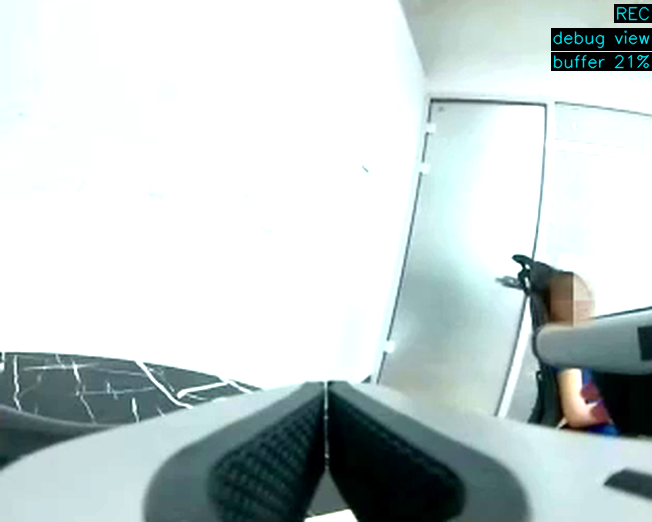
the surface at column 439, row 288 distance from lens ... 2.05 meters
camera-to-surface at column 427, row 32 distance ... 2.10 meters
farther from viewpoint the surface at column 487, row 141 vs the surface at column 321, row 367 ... The surface at column 487, row 141
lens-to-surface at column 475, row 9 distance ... 1.93 meters
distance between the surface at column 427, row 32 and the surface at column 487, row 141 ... 1.08 meters
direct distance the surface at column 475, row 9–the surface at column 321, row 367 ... 2.84 meters
